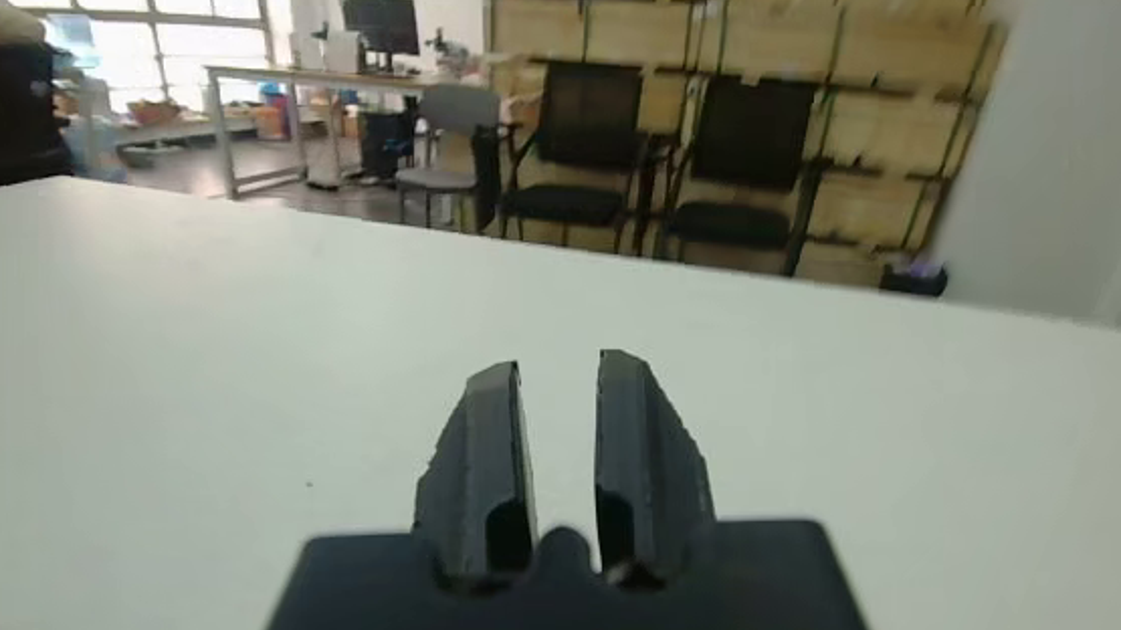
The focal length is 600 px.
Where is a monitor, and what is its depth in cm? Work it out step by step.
Pixel: (382, 19)
Edges: (346, 24), (415, 24)
Size in pixels = 415 − 346 = 69 px
Actual size ≈ 39.5 cm
Distance from the camera = focal length × actual size ÷ size in pixels = 600 × 39.5 ÷ 69 = 343.5 cm
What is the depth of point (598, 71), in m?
2.242
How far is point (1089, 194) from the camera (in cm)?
180.7
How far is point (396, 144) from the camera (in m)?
3.495
